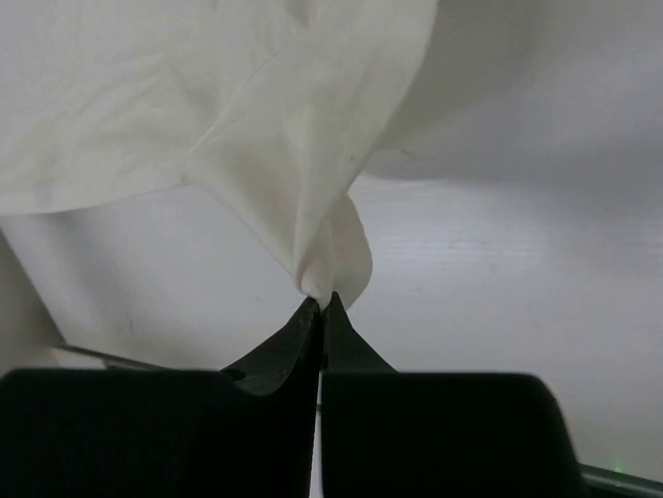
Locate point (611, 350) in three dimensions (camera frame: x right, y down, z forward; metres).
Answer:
(0.167, 0.064, 0.248)

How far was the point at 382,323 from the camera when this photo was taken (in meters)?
0.329

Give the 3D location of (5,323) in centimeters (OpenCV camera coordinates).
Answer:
(-59.9, 13.8, 71.8)

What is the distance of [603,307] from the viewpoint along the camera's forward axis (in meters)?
0.239

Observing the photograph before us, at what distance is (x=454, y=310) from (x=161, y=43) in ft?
0.962

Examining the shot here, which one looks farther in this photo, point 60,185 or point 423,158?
point 60,185

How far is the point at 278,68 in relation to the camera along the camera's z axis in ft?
0.777

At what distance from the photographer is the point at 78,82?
0.375 m

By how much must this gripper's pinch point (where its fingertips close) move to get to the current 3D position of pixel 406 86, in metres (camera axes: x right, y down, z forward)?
(0.042, -0.107, 0.074)

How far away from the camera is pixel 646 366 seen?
24.2 centimetres

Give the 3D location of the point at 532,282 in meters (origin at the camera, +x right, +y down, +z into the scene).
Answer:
(0.120, 0.023, 0.253)

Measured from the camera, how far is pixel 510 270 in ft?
0.842

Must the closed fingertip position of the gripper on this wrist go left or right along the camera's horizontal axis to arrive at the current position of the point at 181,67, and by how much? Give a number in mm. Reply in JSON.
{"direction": "left", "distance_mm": 111}

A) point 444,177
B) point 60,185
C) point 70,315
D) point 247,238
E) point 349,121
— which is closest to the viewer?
point 349,121

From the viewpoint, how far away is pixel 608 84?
0.191 metres

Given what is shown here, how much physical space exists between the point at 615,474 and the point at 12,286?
904 millimetres

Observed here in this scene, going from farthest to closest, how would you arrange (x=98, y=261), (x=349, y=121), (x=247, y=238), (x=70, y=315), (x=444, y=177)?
1. (x=70, y=315)
2. (x=98, y=261)
3. (x=247, y=238)
4. (x=444, y=177)
5. (x=349, y=121)

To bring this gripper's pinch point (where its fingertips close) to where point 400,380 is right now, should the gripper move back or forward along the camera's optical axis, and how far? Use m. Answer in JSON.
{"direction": "back", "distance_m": 0.115}

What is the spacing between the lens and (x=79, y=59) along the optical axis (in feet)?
1.194

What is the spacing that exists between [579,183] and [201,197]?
30.0 centimetres

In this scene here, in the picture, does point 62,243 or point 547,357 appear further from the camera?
point 62,243

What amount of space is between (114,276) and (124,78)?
0.289 m

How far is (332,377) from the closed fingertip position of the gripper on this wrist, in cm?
11.4

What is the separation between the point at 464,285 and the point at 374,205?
0.083 meters

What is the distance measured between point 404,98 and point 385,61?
3.0cm

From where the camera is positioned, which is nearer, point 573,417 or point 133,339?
point 573,417

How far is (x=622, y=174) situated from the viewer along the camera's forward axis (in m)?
0.205
